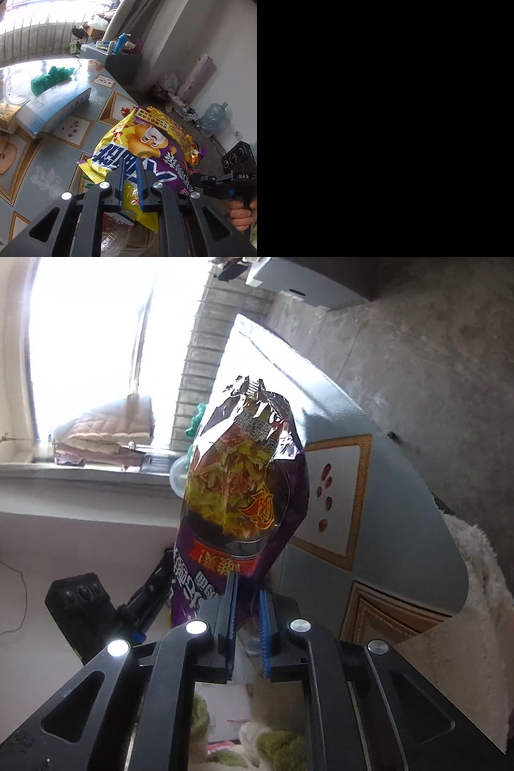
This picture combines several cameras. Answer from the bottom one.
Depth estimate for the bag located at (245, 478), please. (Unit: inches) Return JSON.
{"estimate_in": 4.9}
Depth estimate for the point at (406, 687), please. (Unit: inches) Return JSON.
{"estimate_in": 2.0}
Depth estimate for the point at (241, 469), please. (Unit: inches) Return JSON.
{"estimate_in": 4.9}
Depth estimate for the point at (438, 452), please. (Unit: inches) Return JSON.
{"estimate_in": 17.9}
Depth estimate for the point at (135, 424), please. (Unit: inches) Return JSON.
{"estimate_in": 70.2}
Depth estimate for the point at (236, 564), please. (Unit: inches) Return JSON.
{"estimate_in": 4.9}
